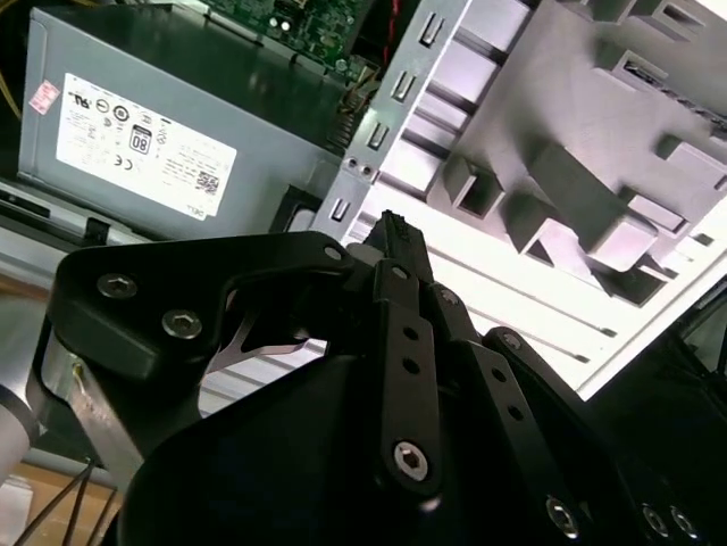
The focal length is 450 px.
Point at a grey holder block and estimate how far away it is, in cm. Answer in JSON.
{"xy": [615, 236], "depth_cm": 23.3}
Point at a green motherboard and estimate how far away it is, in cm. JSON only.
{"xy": [319, 29], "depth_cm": 30.4}
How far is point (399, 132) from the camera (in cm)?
18.4
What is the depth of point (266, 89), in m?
0.237
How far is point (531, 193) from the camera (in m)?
0.368
